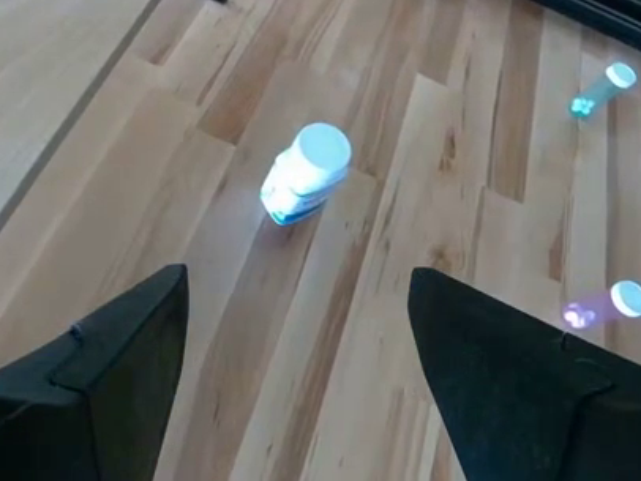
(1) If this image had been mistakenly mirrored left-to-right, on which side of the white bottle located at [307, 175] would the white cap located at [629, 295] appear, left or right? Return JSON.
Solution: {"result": "left"}
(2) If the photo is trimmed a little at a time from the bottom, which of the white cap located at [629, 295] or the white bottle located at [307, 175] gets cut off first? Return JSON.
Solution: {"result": "the white cap"}
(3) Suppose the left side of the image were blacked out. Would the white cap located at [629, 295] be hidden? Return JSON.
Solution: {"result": "no"}
